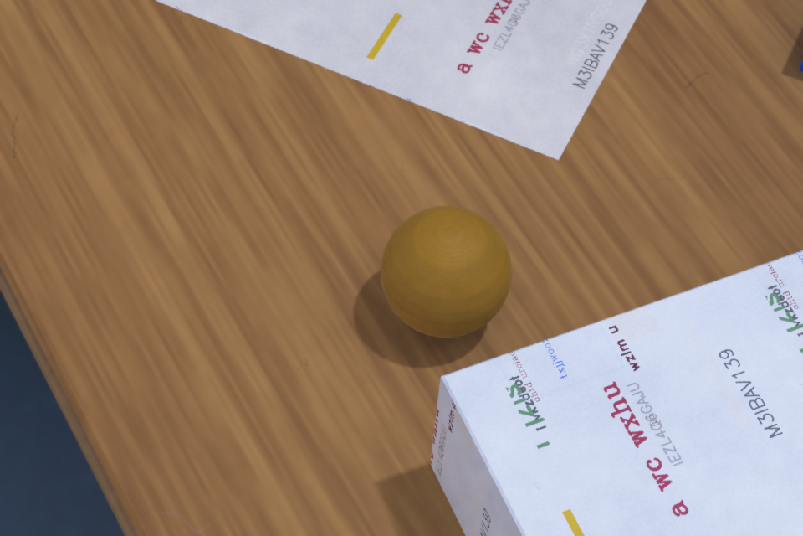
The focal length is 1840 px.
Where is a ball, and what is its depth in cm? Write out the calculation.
Position in the image: (446, 271)
Edge pixels: (446, 206), (446, 337)
Size in the image = 337 − 206 = 131 px
Real size ≈ 4.2 cm
Depth = focal length × real size ÷ size in the image = 1840 × 4.2 ÷ 131 = 59.0 cm
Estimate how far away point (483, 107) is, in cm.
66.7
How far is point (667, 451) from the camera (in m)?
0.526
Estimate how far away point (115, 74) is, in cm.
66.8
